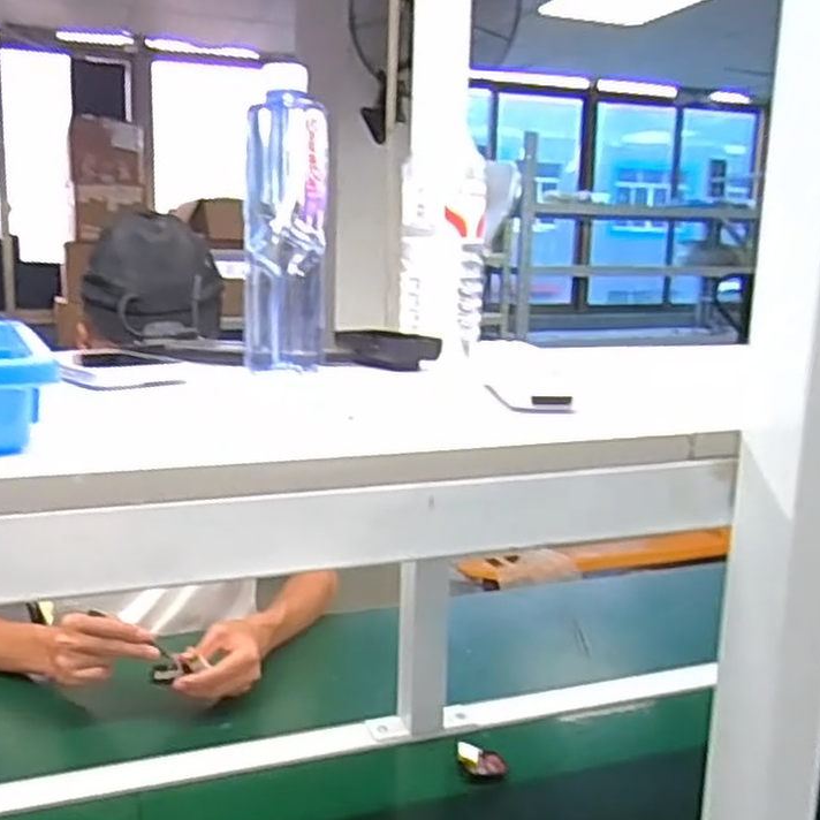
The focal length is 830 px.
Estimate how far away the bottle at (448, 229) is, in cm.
70.3
